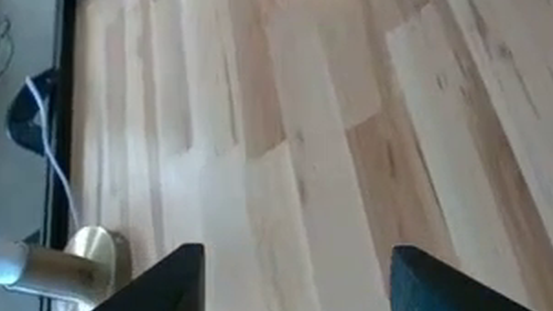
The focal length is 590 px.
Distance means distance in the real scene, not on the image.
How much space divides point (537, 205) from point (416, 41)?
0.13 meters

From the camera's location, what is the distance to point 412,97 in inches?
14.00

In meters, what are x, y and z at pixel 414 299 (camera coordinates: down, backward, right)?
(0.022, -0.092, 0.021)

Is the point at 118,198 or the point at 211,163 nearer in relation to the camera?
the point at 211,163

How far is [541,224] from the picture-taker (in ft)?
0.92

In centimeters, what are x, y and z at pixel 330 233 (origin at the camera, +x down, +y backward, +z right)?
(4.8, -36.2, 3.2)

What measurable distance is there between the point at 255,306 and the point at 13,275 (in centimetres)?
19.5

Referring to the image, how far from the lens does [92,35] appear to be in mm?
689

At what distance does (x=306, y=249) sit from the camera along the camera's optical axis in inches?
14.54

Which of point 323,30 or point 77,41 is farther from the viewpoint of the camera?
point 77,41

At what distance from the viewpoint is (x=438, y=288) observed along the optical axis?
0.283 feet

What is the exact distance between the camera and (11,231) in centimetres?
271.0

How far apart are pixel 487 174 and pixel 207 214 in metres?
0.21

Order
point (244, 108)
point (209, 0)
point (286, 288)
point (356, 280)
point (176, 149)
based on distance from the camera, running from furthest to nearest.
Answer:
point (209, 0) > point (176, 149) > point (244, 108) > point (286, 288) > point (356, 280)

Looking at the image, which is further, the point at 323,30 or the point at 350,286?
the point at 323,30

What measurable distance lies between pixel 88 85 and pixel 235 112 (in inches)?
10.39

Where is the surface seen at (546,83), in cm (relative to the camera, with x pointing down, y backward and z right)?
(-3.6, -30.4, 13.5)

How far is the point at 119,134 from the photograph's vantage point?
1.873 feet

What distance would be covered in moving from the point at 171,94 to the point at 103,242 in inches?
5.66

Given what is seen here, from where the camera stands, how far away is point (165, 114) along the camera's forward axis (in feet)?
1.74

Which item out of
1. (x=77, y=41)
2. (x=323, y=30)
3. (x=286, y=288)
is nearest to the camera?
(x=286, y=288)

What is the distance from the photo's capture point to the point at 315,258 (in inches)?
14.23

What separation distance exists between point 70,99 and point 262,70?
30.0 cm
